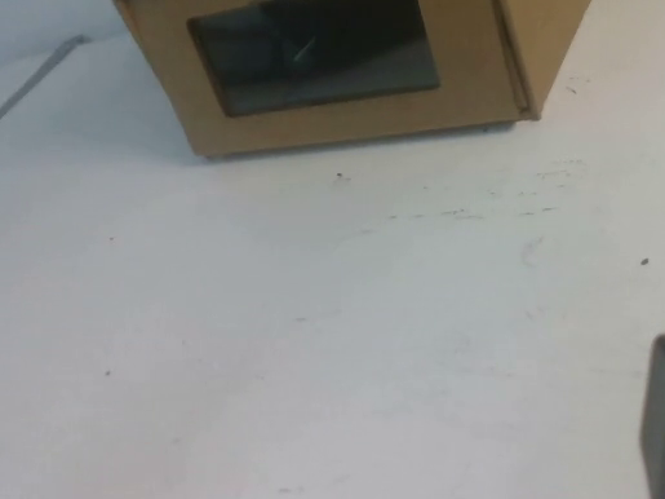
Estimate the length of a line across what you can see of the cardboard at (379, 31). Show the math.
True size ≈ 32.7 cm
Edges: (149, 60), (587, 6)
Size in pixels = sqrt((587 - 149)^2 + (60 - 6)^2) = 441 px
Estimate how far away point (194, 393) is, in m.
0.41
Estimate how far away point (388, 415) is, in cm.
34.3
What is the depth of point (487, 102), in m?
0.49
